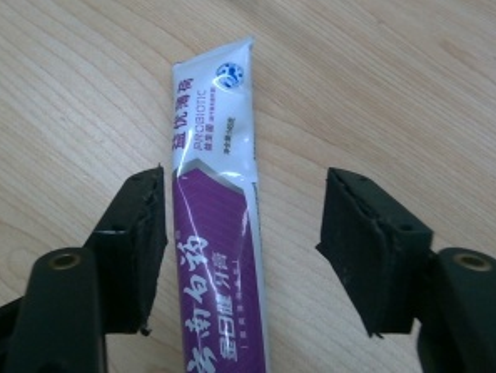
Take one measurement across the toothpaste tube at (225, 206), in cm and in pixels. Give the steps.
Physical size: about 3.5 cm
Edges: (173, 210), (257, 205)
Size in pixels = sqrt((257 - 173)^2 + (210 - 205)^2) = 84 px
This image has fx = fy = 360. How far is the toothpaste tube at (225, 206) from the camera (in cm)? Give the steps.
Distance = focal length * physical size / size in pixels = 360 * 3.5 / 84 = 15.0 cm
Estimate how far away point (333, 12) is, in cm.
20.6
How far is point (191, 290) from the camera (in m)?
0.13
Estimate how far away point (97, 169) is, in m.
0.17
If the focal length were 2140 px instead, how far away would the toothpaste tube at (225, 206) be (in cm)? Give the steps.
Distance = focal length * physical size / size in pixels = 2140 * 3.5 / 84 = 89.2 cm
